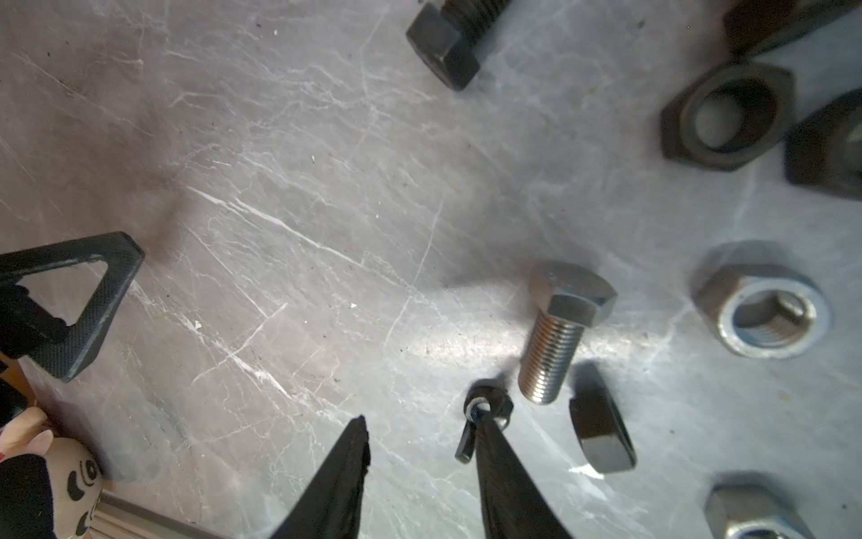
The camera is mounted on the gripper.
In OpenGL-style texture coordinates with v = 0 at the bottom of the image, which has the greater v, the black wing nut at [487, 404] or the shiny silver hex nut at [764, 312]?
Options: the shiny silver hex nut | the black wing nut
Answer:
the shiny silver hex nut
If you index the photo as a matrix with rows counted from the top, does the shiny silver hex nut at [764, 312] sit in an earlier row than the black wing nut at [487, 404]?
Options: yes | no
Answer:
yes
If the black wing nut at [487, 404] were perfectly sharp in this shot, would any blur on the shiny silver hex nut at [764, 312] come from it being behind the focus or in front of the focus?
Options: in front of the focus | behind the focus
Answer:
in front of the focus
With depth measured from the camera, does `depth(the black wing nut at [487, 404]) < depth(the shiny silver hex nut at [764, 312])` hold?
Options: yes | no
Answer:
no
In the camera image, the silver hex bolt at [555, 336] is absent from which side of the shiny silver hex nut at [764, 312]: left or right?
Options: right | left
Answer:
right
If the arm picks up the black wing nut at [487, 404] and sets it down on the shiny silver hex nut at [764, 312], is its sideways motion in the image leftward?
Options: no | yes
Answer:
no
